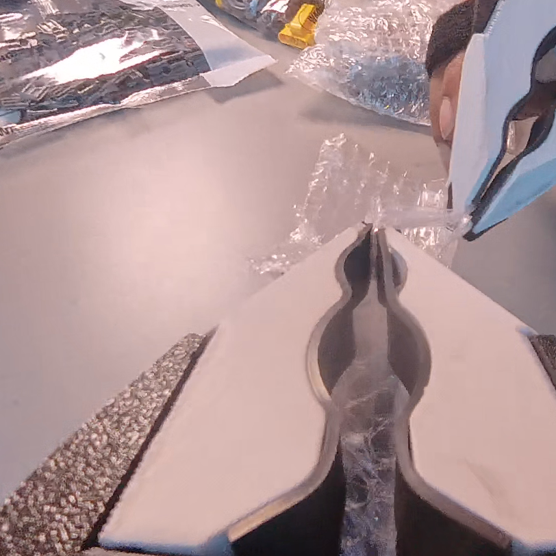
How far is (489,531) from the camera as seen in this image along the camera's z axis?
2.42 inches

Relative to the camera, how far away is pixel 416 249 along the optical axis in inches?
4.67

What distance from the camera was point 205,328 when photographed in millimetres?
262

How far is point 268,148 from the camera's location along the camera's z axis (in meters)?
0.342

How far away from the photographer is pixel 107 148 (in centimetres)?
34.2
